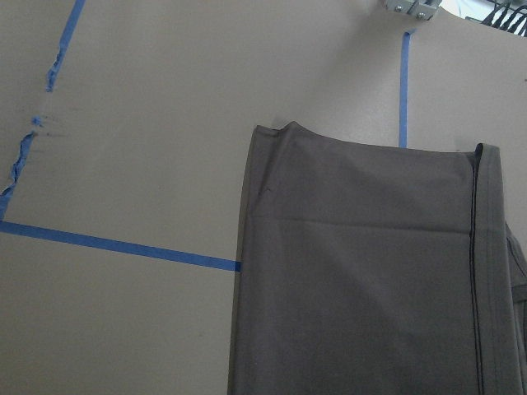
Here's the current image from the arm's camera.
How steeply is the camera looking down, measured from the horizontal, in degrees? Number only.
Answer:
69
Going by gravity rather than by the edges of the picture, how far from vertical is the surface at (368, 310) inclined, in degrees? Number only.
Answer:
89
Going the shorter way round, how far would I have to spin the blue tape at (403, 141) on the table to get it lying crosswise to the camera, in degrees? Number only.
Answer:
80
